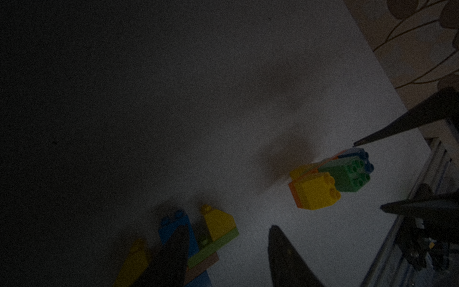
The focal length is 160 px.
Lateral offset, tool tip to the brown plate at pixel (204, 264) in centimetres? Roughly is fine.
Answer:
left by 3 cm
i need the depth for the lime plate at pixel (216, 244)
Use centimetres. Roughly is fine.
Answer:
approx. 18 cm
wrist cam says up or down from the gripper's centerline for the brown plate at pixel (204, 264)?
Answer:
down
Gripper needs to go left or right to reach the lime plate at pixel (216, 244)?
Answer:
left
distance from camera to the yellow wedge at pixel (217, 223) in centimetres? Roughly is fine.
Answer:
approx. 18 cm
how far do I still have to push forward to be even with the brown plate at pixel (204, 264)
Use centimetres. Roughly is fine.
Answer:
approx. 4 cm
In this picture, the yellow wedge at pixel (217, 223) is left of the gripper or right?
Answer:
left
